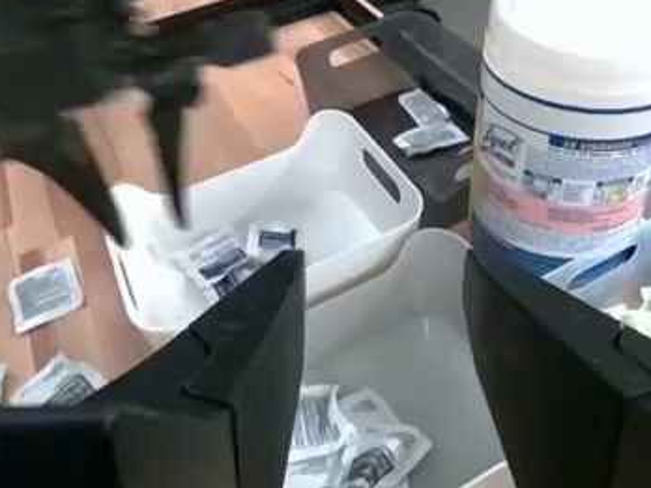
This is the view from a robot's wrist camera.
side shift to align with the label at (562,186): 11.1 centimeters to the right
the white canister at (595,27) side relative to gripper (left/right): Right
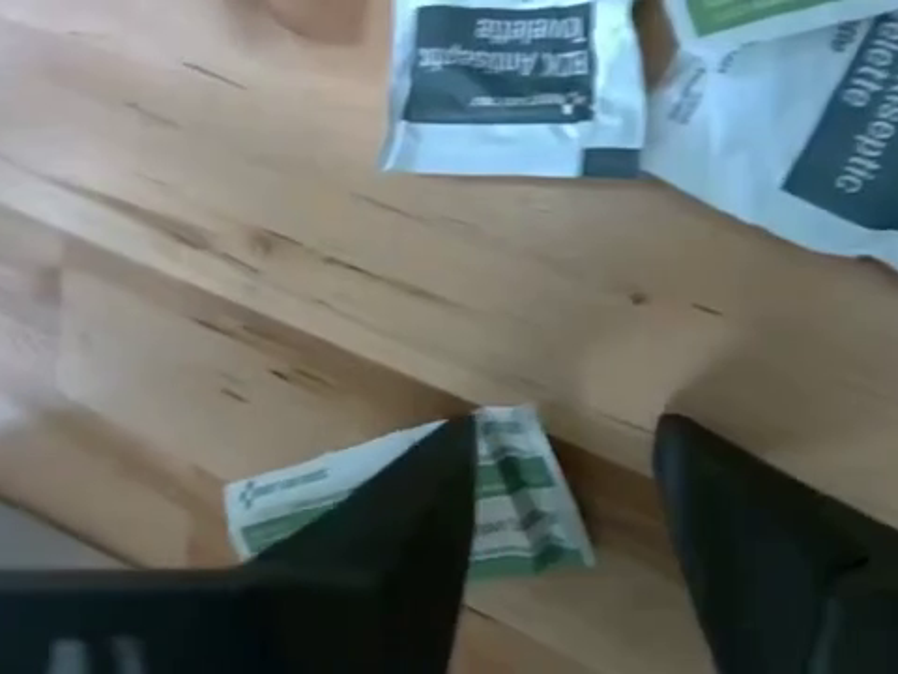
side shift to align with the packet at (878,133): 3.6 centimeters to the right
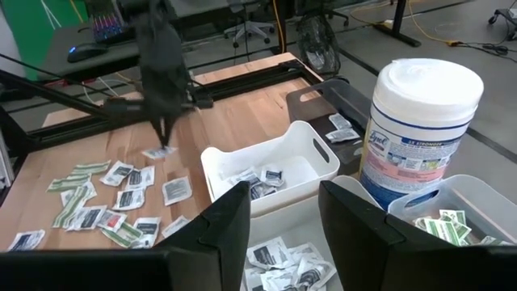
side shift to align with the white canister at (428,92): 15.9 centimeters to the right
